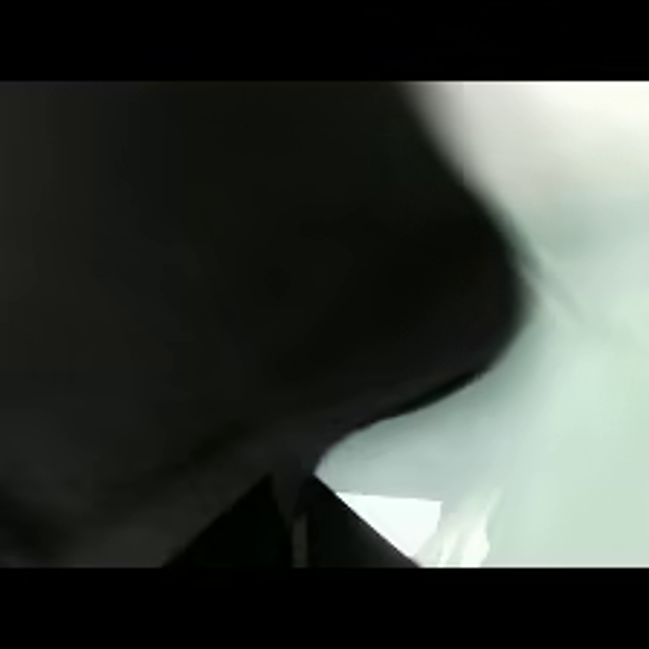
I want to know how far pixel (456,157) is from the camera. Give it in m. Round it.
Approximately 0.19m
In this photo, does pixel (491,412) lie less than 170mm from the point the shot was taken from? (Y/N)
N
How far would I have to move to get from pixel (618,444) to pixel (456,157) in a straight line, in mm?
Approximately 97mm
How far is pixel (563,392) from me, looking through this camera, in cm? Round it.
Approximately 20cm
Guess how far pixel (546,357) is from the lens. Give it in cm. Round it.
Approximately 20cm
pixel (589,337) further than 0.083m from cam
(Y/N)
Y
